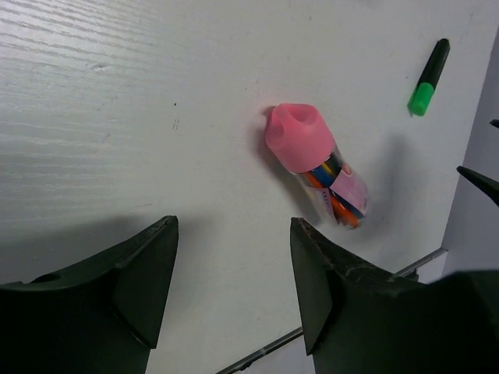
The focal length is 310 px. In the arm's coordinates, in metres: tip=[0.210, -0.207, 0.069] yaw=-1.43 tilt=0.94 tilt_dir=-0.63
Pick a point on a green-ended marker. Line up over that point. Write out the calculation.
Green-ended marker: pixel (419, 100)
Where the gripper would land: (172, 199)
Error right in the image ≈ 0.330 m
Error up in the image ≈ 0.062 m
Image right, in the arm's axes = (cos(yaw), sin(yaw)) = (cos(-1.43), sin(-1.43)) = (0.140, -0.990)
Image up, in the arm's axes = (-sin(yaw), cos(yaw)) = (0.990, 0.140)
Move = error right × image right + error up × image up = 0.330 × (0.140, -0.990) + 0.062 × (0.990, 0.140) = (0.108, -0.318) m
Goal = tip + move = (0.210, -0.207) + (0.108, -0.318) = (0.318, -0.525) m
Distance to move = √(0.108² + (-0.318)²) = 0.336 m
Lined up before moving (within 0.02 m)? 0.336 ≥ 0.02, so no
